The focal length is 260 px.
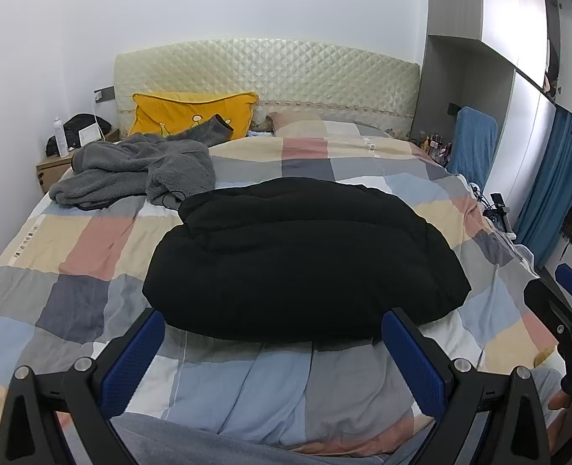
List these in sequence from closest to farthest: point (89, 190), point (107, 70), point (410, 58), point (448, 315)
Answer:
1. point (448, 315)
2. point (89, 190)
3. point (107, 70)
4. point (410, 58)

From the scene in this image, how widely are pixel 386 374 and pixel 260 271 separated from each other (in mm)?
250

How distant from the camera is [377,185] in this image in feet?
2.63

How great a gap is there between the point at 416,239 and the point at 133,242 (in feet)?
1.97

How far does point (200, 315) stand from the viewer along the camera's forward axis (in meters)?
0.30

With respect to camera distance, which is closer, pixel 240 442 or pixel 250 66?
pixel 240 442

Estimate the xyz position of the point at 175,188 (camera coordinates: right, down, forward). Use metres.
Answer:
(-0.293, -0.117, 0.635)

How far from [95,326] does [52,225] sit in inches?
17.72

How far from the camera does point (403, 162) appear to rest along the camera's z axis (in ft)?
3.17

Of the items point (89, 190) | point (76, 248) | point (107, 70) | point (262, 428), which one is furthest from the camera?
point (107, 70)

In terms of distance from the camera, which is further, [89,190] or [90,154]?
[90,154]

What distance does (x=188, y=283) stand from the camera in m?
0.30

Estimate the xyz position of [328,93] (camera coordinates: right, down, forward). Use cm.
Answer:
(23.2, -73.3, 121.5)

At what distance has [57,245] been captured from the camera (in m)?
0.48

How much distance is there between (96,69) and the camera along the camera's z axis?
97.7 centimetres

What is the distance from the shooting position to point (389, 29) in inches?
41.95

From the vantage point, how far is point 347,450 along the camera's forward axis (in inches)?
10.06

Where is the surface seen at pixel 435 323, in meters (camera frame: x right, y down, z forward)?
(0.283, 0.168, 0.404)

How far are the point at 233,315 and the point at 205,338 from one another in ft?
0.35

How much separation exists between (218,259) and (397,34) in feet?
5.29

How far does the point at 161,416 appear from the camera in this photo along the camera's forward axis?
0.851ft

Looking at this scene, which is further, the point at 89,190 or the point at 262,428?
the point at 89,190

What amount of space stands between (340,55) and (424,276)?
4.044 ft
